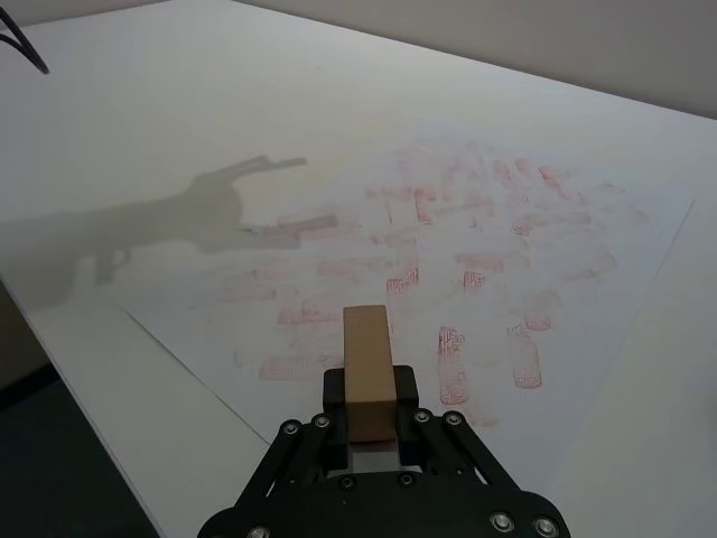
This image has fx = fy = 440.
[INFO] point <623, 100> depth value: 40.7 centimetres
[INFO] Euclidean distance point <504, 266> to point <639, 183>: 13.8 centimetres
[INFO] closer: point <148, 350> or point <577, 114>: Point <148, 350>
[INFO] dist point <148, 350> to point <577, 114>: 37.7 centimetres
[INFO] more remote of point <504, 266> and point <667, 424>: Point <504, 266>
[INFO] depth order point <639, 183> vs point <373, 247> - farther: Point <639, 183>
